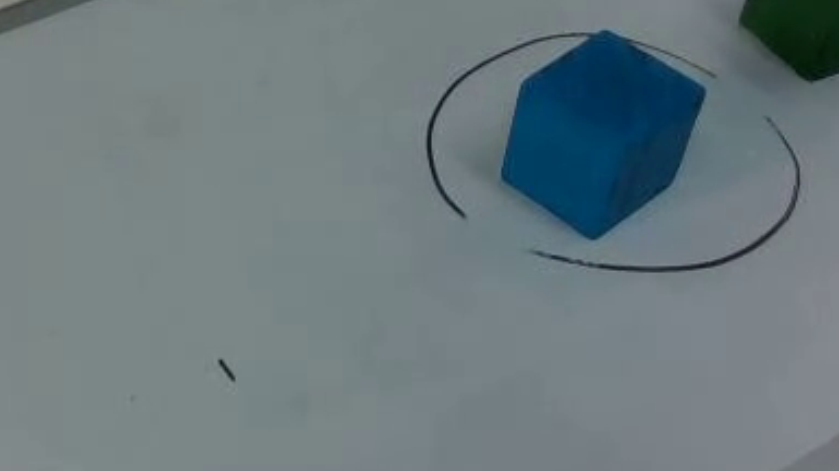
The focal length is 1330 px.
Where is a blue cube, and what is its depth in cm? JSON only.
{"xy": [602, 136], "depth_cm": 48.7}
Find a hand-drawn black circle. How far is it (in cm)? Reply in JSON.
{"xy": [630, 267], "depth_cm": 51.4}
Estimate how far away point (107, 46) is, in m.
0.601
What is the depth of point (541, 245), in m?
0.521
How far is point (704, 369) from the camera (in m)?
0.482
